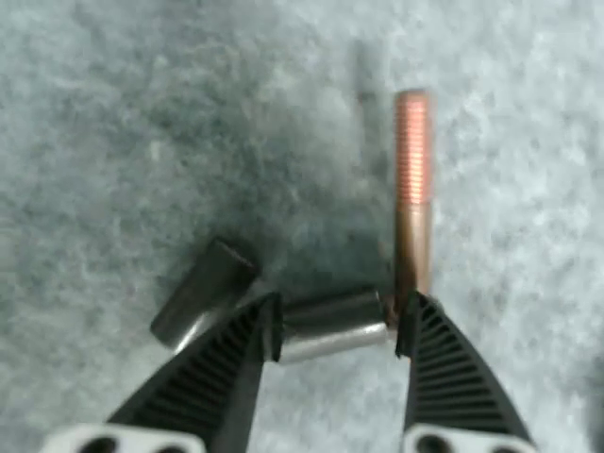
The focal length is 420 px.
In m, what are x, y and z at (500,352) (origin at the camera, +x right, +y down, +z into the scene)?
(0.059, 0.040, 0.135)

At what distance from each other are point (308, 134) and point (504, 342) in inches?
3.53

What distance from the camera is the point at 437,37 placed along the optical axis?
0.128 metres

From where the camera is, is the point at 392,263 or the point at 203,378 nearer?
the point at 203,378

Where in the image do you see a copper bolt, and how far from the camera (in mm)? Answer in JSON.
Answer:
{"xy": [413, 189], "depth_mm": 121}

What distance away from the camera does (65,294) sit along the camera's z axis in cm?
13.0

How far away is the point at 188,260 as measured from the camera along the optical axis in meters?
0.131

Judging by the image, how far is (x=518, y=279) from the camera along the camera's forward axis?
134 mm

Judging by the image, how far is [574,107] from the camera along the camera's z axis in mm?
131

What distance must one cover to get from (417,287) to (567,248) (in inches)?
1.99

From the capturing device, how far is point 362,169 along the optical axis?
0.426 feet

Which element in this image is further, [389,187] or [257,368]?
[389,187]

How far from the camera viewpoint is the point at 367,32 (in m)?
0.127

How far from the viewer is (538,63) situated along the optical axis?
0.427 ft

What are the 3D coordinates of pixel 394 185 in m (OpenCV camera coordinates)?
(0.025, -0.013, 0.131)

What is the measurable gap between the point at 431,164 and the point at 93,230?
0.343 ft

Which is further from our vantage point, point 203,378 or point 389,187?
point 389,187

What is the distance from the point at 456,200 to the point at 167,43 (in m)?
0.098

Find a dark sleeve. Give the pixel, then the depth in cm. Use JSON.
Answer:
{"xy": [329, 327], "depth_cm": 12.0}
